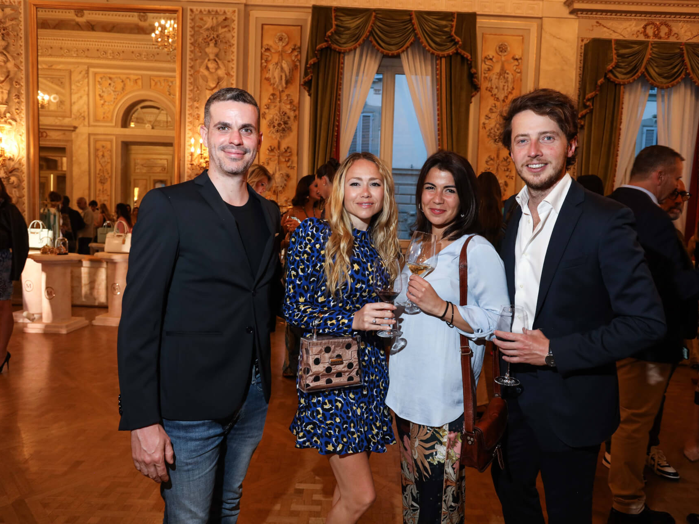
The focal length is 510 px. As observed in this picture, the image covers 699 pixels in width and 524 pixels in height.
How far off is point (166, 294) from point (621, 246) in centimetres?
143

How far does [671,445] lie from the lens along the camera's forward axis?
391cm

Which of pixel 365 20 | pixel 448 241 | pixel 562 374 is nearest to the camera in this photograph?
pixel 562 374

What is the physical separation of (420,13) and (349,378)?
7.12 meters

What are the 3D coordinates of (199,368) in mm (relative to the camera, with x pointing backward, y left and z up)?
(-1660, 485, -345)

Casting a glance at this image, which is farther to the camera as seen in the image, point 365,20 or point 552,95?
point 365,20

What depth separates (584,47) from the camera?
7652mm

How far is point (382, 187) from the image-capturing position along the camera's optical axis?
6.82 ft

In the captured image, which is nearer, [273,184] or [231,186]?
[231,186]

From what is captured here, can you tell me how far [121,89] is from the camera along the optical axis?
12.2 metres

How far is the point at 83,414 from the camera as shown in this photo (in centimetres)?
417

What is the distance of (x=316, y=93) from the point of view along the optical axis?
25.3 feet

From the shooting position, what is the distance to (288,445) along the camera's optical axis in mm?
3697

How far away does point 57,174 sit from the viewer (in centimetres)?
1236

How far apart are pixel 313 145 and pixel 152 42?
6.35m

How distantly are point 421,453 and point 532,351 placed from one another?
0.57 metres

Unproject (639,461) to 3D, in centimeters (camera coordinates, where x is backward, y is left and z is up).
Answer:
(-279, -161, -110)

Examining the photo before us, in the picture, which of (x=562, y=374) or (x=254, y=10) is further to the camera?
(x=254, y=10)

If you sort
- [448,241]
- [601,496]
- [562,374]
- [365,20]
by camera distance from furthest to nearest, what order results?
[365,20], [601,496], [448,241], [562,374]

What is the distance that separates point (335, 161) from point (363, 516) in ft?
9.74

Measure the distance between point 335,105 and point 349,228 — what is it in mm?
6124

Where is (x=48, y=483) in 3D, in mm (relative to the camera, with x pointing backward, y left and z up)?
(-3076, 1797, -1320)

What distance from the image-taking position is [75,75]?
12141 mm
